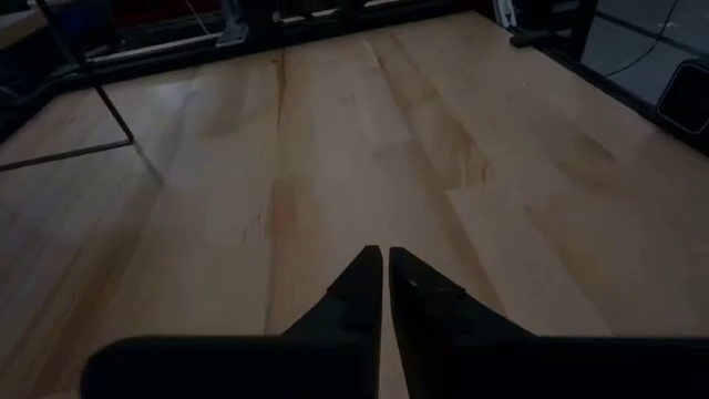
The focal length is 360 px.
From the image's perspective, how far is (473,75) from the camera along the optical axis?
1.383ft

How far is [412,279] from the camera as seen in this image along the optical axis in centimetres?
8.2

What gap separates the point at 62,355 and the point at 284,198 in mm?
176

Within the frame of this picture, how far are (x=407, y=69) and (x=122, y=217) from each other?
361 millimetres

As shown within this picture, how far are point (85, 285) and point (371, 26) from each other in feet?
1.781

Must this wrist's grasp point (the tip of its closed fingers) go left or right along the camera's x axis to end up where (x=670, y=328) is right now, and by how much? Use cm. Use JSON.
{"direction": "right", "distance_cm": 15.0}

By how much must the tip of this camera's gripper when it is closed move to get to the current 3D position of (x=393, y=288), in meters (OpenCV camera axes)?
(0.000, 0.004, -0.014)

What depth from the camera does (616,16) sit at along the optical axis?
2.291m

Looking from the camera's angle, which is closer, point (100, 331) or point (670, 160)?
point (100, 331)

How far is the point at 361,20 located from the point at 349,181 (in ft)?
1.326

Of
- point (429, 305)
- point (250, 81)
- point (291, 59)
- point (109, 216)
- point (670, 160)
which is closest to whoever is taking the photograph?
point (429, 305)

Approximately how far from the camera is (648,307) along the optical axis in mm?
191

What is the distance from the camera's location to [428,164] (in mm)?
309

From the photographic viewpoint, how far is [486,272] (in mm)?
222

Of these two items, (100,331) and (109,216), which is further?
(109,216)

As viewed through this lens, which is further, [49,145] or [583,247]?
[49,145]

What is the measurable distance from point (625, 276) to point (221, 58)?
2.029 feet

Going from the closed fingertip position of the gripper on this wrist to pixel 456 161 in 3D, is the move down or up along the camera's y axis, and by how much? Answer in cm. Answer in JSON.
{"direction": "up", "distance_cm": 5.5}

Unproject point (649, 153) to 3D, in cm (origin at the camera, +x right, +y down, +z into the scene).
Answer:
(23.1, -3.9, 28.0)

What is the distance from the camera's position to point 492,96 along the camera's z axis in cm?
38.0

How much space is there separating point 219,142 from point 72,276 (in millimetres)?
184

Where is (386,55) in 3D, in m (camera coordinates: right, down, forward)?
(0.042, -0.209, 0.509)

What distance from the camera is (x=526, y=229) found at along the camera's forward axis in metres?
0.241

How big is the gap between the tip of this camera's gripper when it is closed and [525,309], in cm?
13.0

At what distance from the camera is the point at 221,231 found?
284 mm

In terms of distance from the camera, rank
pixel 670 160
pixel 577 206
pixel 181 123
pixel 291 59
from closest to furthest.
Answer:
pixel 577 206 → pixel 670 160 → pixel 181 123 → pixel 291 59

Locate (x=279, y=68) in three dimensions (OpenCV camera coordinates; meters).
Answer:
(-0.114, -0.199, 0.530)
